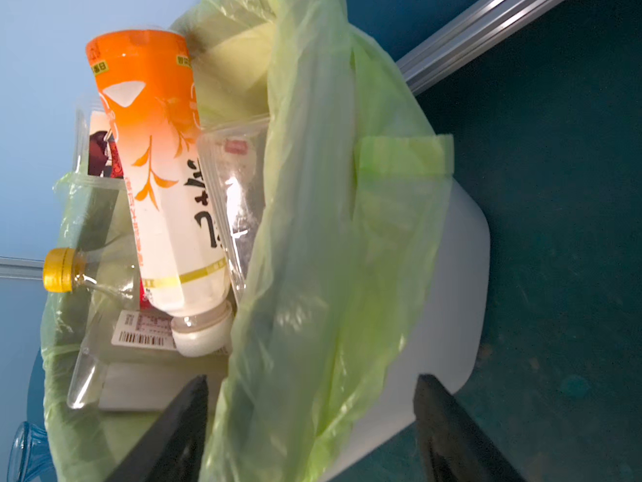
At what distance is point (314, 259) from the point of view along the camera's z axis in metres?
0.103

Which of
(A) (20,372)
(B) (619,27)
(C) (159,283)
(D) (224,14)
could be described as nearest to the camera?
(D) (224,14)

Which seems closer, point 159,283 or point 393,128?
point 393,128

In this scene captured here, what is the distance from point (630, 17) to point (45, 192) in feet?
2.497

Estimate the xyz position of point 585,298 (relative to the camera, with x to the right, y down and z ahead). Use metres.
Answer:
(0.217, 0.043, 0.287)

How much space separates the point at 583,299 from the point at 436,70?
232mm

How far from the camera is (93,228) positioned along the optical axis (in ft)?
0.828

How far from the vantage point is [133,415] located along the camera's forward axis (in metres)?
0.210

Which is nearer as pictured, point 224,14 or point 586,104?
point 224,14

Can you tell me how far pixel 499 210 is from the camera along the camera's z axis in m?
0.335

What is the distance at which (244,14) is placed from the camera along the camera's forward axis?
15.7 cm

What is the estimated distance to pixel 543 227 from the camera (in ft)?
1.018

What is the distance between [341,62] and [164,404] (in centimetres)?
21.4

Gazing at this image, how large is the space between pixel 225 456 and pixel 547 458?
308 mm

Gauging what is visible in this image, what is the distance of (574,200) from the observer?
0.298 metres

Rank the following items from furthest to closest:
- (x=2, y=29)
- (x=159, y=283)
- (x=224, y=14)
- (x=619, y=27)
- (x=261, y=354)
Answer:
(x=619, y=27), (x=2, y=29), (x=159, y=283), (x=224, y=14), (x=261, y=354)

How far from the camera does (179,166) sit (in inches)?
6.82

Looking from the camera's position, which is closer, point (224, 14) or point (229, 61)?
point (224, 14)

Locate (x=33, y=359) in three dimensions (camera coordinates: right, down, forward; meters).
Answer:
(-0.644, 0.246, 0.733)

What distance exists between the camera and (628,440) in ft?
0.869

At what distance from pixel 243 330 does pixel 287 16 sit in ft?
0.343

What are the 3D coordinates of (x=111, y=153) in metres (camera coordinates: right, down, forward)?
(-0.144, -0.057, 0.214)

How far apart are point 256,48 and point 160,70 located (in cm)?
5.3
